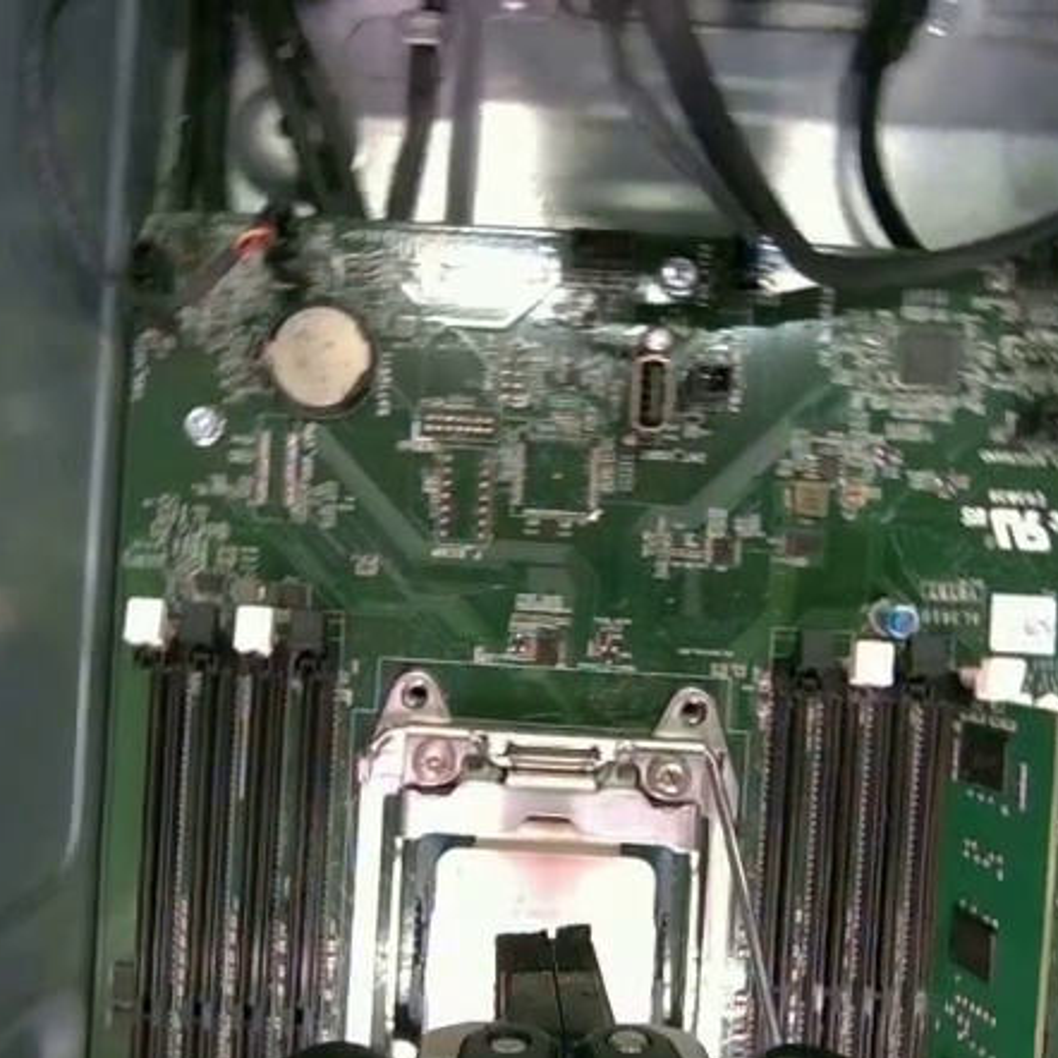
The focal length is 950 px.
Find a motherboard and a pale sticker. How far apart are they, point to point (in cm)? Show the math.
Motherboard: at (537, 539), depth ~ 19.3 cm
Pale sticker: at (1020, 621), depth ~ 19.1 cm
Difference across the image ~ 9.9 cm
Depth difference = 19.3 - 19.1 = 0.2 cm
Straight-line distance = sqrt(difference across the image**2 + depth difference**2) = sqrt(9.9**2 + 0.2**2) = 9.9 cm
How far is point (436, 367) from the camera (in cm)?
19.3
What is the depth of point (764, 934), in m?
0.189
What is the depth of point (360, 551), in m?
0.193
